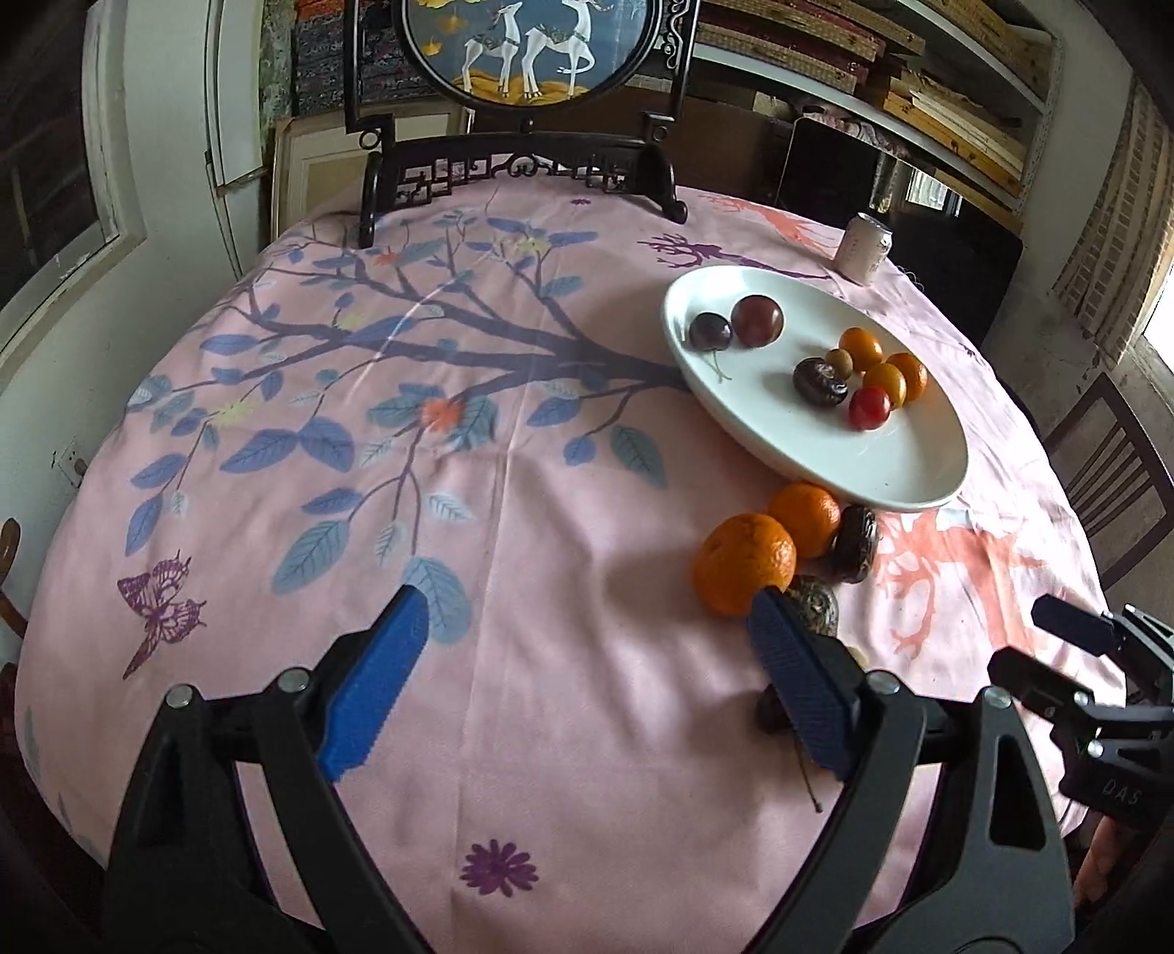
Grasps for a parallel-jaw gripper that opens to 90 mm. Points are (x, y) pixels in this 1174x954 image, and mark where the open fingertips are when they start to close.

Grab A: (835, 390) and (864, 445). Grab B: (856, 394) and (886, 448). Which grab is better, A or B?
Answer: B

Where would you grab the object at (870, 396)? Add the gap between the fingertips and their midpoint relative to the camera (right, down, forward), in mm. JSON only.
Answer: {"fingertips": [[830, 416], [894, 422]], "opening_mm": 68, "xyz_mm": [195, -32, 273]}

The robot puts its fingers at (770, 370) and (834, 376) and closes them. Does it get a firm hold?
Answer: No

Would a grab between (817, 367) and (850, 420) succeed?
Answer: No

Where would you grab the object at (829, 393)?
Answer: [[797, 358], [841, 431]]

